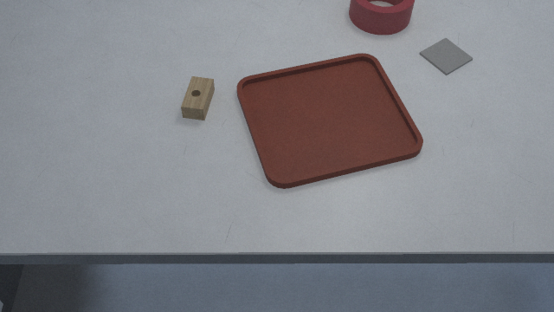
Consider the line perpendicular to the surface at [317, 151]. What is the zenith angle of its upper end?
approximately 0 degrees

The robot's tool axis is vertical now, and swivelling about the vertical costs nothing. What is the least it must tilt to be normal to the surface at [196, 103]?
approximately 1 degree

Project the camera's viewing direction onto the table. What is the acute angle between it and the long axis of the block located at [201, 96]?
approximately 9 degrees

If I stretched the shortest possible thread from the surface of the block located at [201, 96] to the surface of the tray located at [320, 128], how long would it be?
approximately 4 centimeters

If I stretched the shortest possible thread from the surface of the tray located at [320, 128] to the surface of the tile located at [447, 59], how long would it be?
approximately 8 centimeters

